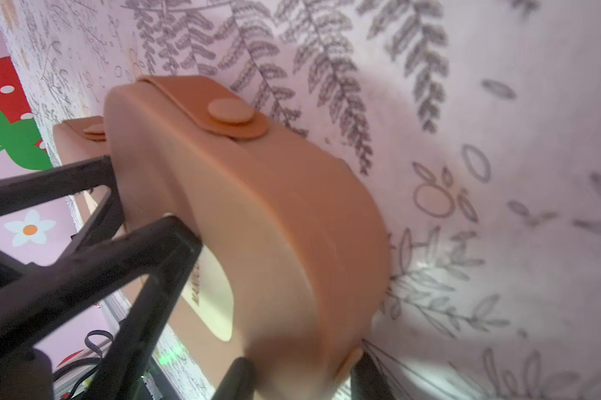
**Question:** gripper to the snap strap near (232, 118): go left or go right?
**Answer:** left

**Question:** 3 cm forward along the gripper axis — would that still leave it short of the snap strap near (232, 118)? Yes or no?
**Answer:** no

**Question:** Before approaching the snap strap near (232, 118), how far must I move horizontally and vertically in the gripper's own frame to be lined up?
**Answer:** 1.9 cm left, 7.3 cm up

